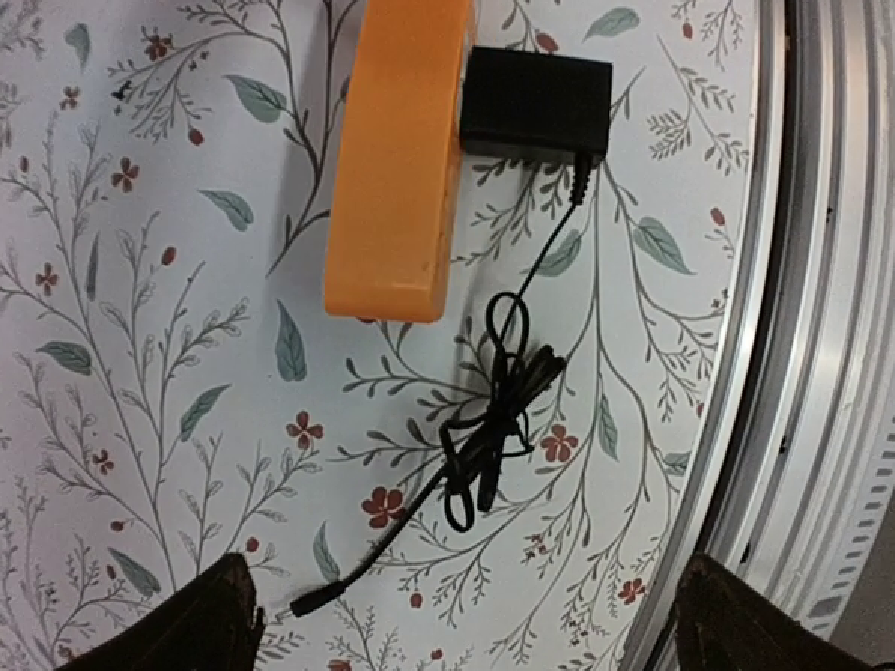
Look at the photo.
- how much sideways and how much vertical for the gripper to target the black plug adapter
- right 0.9 in, up 3.4 in
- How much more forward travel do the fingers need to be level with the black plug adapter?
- 4.2 in
